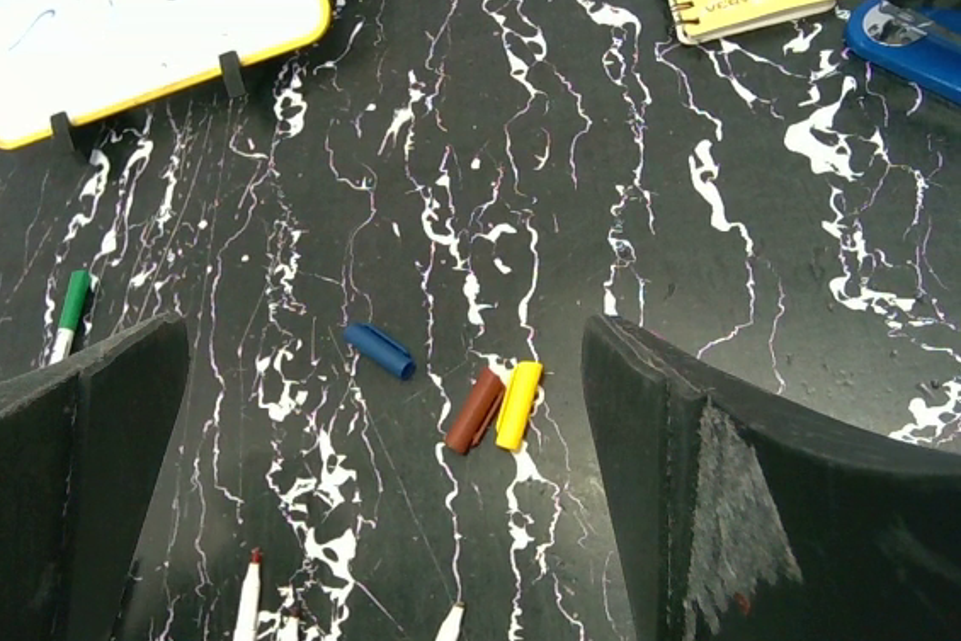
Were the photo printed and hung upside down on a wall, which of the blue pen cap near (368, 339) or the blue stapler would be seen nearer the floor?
the blue stapler

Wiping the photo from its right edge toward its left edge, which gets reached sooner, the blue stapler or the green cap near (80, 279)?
the blue stapler

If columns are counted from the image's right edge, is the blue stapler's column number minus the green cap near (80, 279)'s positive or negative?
negative

